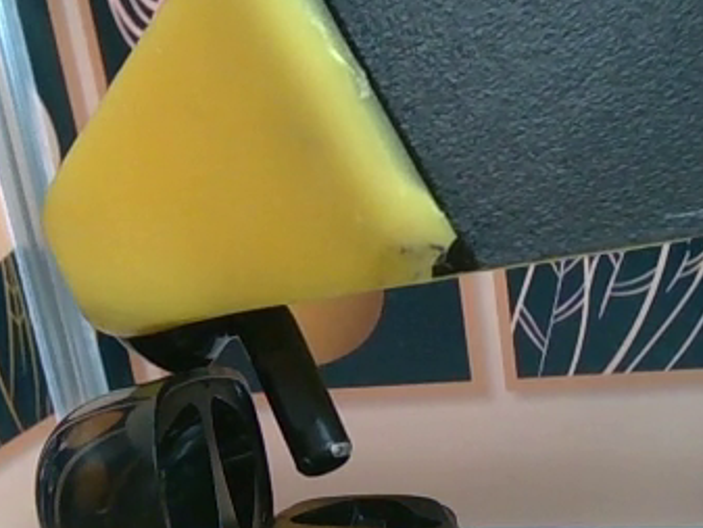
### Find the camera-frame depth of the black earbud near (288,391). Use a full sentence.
In camera coordinates, the black earbud near (288,391) has a depth of 0.083m.

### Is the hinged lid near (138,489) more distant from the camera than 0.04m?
yes

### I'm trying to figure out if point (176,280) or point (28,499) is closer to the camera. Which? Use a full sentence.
Of point (176,280) and point (28,499), the camera is closer to point (176,280).

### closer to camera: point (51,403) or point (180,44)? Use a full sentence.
Between point (180,44) and point (51,403), the nearer to the camera turns out to be point (180,44).

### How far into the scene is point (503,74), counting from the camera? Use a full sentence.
The estimated depth of point (503,74) from the camera is 0.068m.

